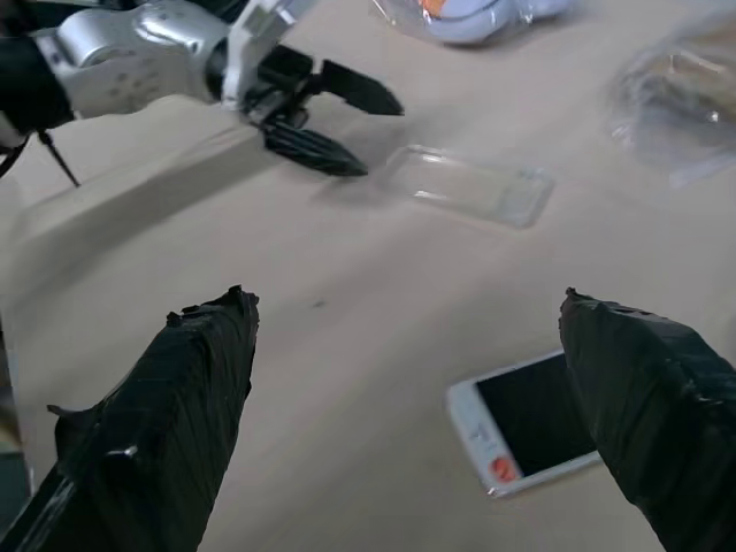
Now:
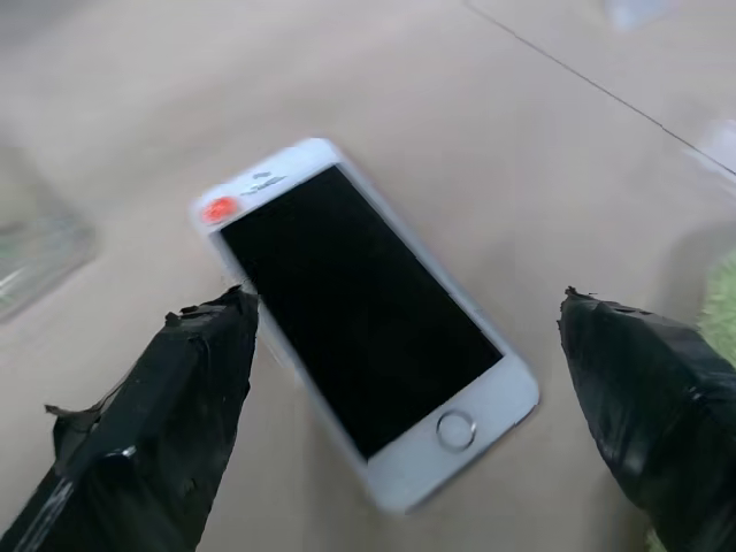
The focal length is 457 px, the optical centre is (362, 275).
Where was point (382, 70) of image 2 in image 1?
[530, 208]
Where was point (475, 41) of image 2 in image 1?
[584, 191]
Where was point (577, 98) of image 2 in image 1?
[654, 220]
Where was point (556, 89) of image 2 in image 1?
[639, 215]
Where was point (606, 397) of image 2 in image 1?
on the gripper
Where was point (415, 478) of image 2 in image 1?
hidden
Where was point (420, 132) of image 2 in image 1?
[559, 240]
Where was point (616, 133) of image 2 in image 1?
[681, 238]
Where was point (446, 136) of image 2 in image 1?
[576, 241]
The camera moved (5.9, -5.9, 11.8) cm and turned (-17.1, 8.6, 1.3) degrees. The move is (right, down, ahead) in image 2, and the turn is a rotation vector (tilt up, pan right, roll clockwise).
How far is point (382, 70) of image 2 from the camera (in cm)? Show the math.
Match in image 1: (530, 208)
Lens distortion: small
Corrected for the turn = (530, 208) rotated by (17.1, -8.6, -1.3) degrees = (464, 61)
Disparity in x = 464 − 382 = 82 px
Pixels from centre = 464 − 362 = 102 px
Depth = (focal length × move right − pixels from centre × move ahead) ÷ disparity = (457 × 5.9 − 102 × 11.8) ÷ 82 = (2696.3 − 1203.6) ÷ 82 = 1492.7 ÷ 82 = 18.2 cm
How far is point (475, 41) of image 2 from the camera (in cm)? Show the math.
Match in image 1: (584, 191)
Lens distortion: small
Corrected for the turn = (584, 191) rotated by (17.1, -8.6, -1.3) degrees = (519, 43)
Disparity in x = 519 − 475 = 44 px
Pixels from centre = 519 − 362 = 157 px
Depth = (focal length × move right − pixels from centre × move ahead) ÷ disparity = (457 × 5.9 − 157 × 11.8) ÷ 44 = (2696.3 − 1852.6) ÷ 44 = 843.7 ÷ 44 = 19.2 cm
